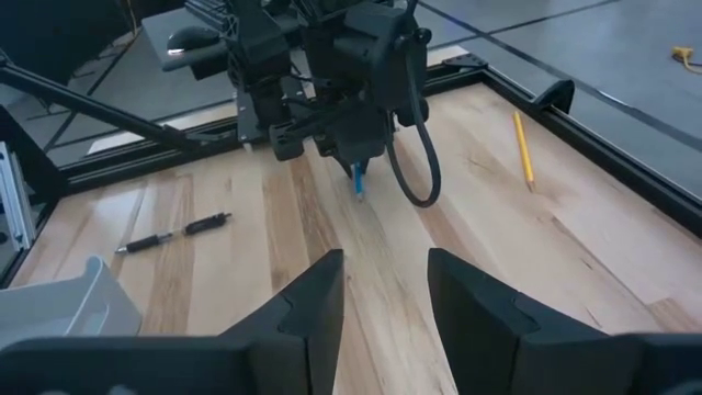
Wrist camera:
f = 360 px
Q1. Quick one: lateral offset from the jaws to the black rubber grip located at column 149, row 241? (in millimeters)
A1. left: 261 mm

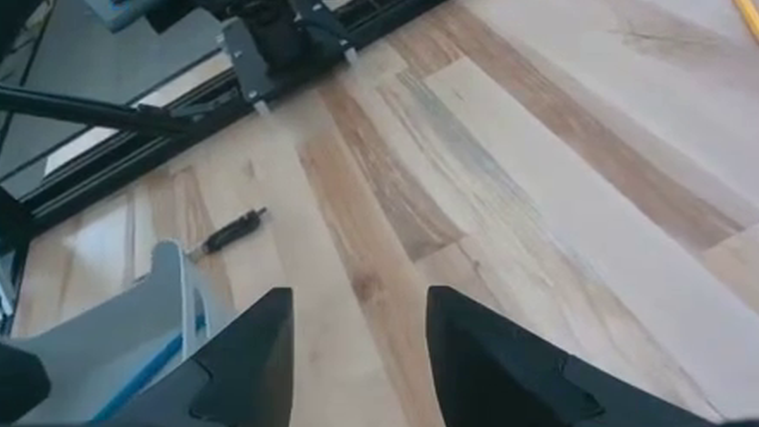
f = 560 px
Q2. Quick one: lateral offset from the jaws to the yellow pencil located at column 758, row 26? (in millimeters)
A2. right: 291 mm

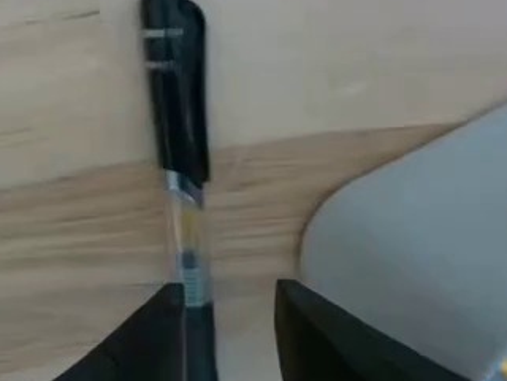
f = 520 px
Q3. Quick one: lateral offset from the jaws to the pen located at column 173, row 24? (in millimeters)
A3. left: 12 mm

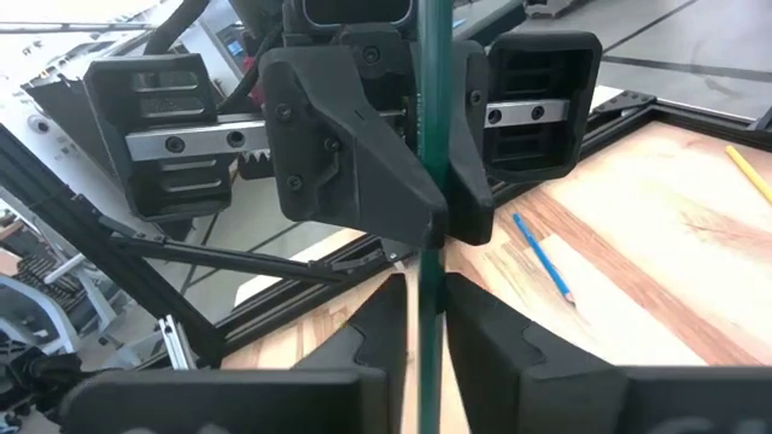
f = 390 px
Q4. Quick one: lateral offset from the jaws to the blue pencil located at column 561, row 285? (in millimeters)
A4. right: 169 mm

